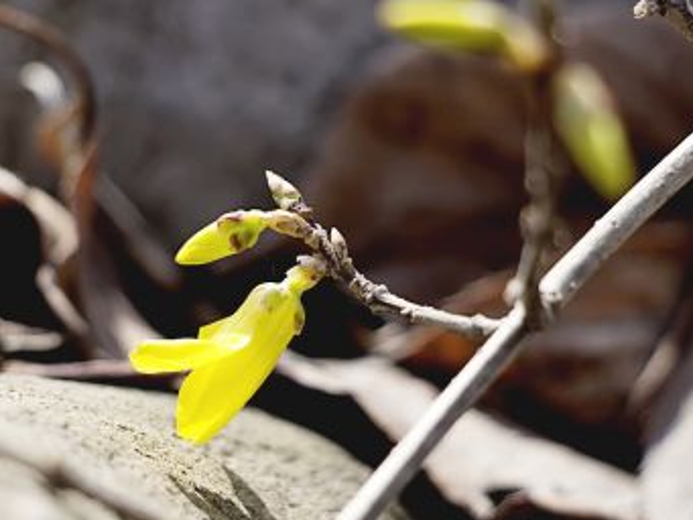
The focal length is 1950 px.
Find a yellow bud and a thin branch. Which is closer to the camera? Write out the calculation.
Yellow bud: at (230, 354), depth ≈ 23.5 cm
Thin branch: at (104, 492), depth ≈ 19.0 cm
Depths: 19.0 < 23.5
Answer: thin branch
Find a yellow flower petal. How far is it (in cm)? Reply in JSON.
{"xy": [181, 354], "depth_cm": 23.2}
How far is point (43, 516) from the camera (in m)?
0.191
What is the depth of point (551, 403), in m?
0.311
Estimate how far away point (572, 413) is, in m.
0.310
